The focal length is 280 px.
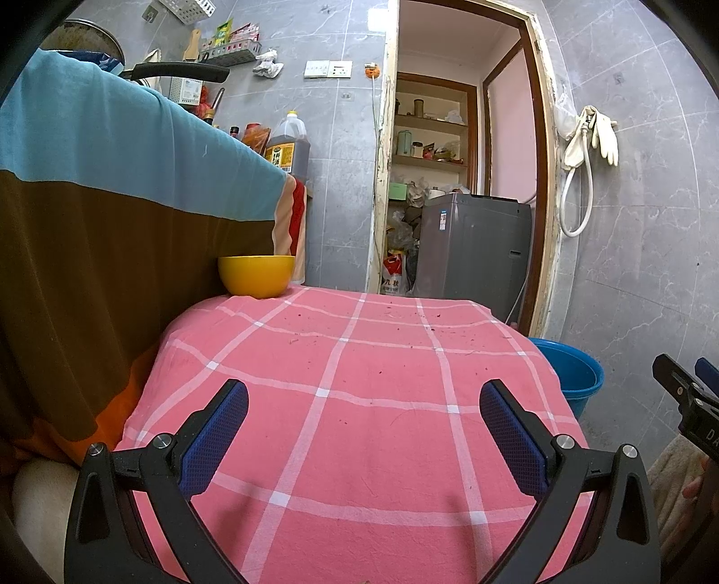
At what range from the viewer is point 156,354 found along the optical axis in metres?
0.24

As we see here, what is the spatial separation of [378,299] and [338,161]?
22.07 inches

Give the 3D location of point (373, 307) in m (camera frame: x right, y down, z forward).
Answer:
(0.021, 0.007, 0.469)

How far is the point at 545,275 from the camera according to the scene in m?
0.92

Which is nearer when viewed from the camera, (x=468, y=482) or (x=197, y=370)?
(x=468, y=482)

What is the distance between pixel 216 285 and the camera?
40.9 cm

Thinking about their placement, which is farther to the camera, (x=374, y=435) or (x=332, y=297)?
(x=332, y=297)

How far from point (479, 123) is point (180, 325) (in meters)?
2.42

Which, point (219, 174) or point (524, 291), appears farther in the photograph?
point (524, 291)

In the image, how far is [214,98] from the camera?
2.419 ft

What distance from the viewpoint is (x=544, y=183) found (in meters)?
0.87

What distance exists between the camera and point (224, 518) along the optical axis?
93 mm

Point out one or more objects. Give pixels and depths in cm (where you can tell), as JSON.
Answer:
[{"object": "pan", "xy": [175, 72]}, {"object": "blue bucket", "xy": [573, 378], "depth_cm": 45.8}, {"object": "yellow bowl", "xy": [256, 281], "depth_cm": 39.7}, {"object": "pink checked cloth", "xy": [360, 404], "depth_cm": 19.8}]

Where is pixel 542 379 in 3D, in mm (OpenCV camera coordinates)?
(191, 81, 237)

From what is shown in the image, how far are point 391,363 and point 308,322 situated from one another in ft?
0.47

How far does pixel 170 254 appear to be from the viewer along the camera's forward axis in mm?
255

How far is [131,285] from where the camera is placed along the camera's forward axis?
0.19 m

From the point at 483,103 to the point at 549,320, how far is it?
1.86 m
